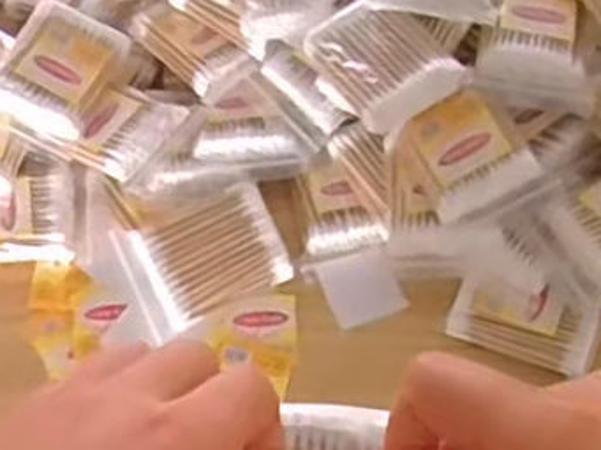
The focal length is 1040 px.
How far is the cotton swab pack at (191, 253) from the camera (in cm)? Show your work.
Endpoints: (117, 335), (292, 267)
Physical size ≈ 10.3 cm
Size in the image = √((292 − 117)² + (335 − 267)²) = 188 px
Depth = focal length × physical size / size in the image = 1040 × 10.3 / 188 = 57.0 cm
